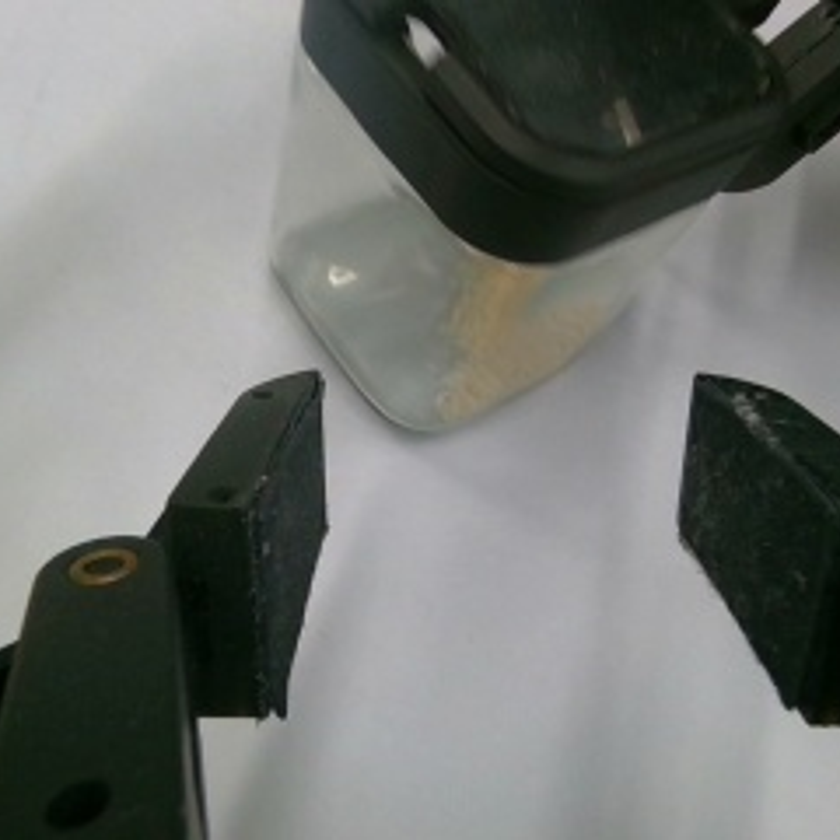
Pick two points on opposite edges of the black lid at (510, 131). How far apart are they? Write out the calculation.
Physical size ≈ 7.1 cm
Edge pixels: (369, 131), (768, 131)
Apparent size = 768 - 369 = 399 px
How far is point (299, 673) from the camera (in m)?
0.151
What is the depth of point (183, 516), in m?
0.073
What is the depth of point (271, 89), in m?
0.225
